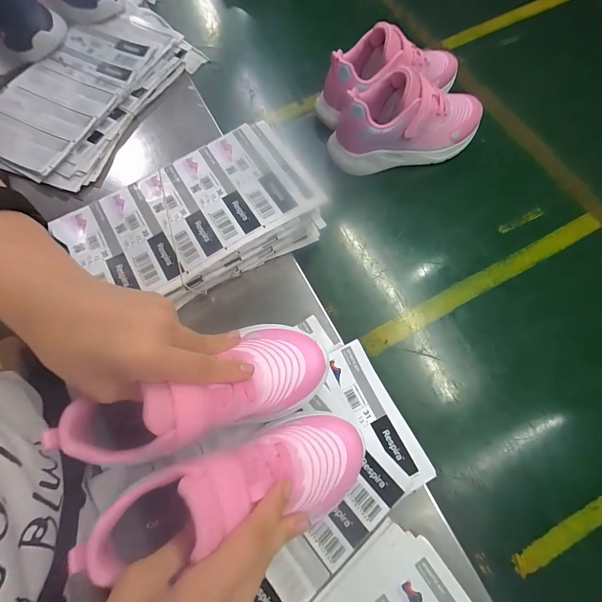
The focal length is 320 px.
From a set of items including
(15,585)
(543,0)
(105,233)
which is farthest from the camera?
(543,0)

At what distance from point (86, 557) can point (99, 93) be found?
0.497m

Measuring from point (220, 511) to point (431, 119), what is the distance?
45.1cm

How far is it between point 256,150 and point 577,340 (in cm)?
42.3

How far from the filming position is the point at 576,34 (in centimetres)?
54.8

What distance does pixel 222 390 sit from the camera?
0.232 m

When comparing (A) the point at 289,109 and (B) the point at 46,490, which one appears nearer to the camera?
(B) the point at 46,490

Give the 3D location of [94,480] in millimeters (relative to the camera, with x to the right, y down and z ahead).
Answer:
(-181, 157, 277)

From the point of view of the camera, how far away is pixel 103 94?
411 mm

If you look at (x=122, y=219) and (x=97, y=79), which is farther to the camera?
(x=97, y=79)

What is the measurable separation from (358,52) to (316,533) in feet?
1.846

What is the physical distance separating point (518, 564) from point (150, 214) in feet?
1.608

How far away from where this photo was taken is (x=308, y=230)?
0.353 metres

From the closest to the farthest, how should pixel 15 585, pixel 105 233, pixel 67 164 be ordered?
pixel 15 585 → pixel 105 233 → pixel 67 164

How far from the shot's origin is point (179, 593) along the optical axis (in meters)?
0.165

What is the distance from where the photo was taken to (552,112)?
0.623m

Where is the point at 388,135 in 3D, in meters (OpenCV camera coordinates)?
(0.105, -0.199, 0.380)

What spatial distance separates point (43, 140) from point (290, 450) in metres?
0.471

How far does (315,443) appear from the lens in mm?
253

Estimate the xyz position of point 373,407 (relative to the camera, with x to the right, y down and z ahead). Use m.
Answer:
(0.070, 0.102, 0.306)

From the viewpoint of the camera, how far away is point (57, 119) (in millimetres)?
406

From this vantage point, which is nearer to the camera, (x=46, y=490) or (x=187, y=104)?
(x=46, y=490)

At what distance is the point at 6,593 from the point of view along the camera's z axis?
0.191m
